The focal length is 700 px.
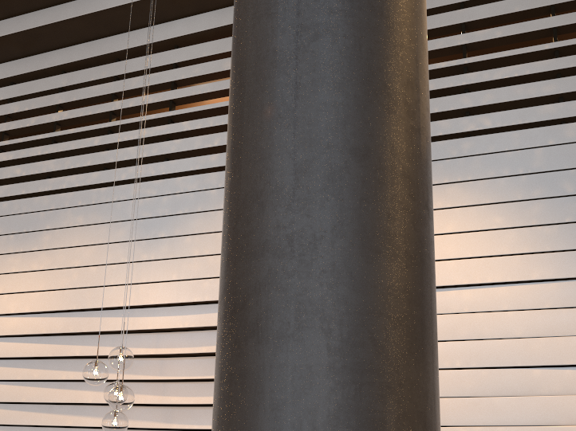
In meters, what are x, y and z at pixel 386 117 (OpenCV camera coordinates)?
(0.16, -0.16, 1.18)

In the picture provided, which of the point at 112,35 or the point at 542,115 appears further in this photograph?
the point at 112,35

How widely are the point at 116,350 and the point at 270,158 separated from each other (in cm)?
368

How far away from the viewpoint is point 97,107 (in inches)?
246

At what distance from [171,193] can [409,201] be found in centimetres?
456

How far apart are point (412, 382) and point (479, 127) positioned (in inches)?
162

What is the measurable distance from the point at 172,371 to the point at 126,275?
34.2 inches

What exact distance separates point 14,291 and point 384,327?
5316 mm

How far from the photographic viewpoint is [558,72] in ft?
16.2

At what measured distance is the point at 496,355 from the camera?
432 centimetres

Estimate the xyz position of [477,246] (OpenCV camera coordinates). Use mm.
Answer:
(1220, 207, 4626)

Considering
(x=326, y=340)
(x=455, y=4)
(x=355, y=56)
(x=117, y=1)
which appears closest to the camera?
(x=326, y=340)

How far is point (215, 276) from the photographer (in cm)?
518

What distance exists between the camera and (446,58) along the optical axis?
7330 millimetres

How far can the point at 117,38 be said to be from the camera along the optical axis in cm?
635

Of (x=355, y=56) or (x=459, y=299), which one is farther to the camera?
(x=459, y=299)

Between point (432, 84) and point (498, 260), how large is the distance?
139 centimetres

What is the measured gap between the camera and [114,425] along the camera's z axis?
4271 mm

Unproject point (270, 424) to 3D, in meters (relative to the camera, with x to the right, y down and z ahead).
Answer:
(-0.02, 0.30, 0.99)

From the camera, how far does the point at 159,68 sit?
20.5ft

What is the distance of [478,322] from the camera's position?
4454 mm

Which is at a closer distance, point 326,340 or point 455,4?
point 326,340

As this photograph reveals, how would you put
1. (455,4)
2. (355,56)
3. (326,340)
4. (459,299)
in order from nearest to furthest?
1. (326,340)
2. (355,56)
3. (459,299)
4. (455,4)
